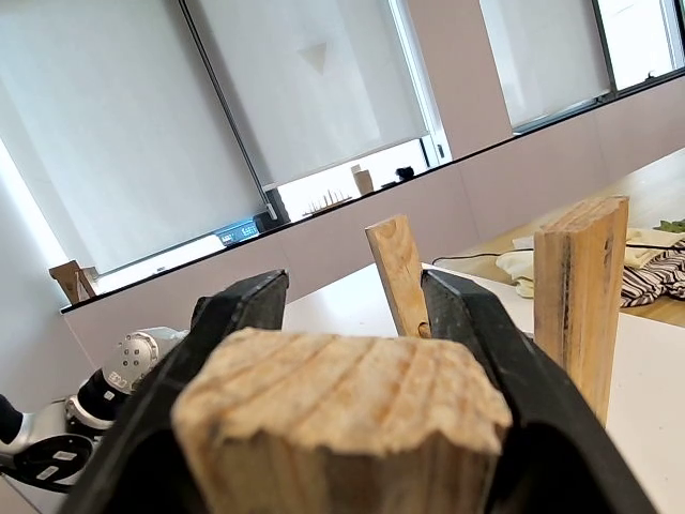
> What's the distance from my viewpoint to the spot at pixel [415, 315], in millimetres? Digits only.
277
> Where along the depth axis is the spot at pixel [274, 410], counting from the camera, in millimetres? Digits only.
50
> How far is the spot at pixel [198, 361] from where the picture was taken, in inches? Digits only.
2.5
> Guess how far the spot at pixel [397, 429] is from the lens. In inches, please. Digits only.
1.9
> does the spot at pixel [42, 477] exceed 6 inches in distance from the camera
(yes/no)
yes
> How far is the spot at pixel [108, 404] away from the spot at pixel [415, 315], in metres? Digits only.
0.350
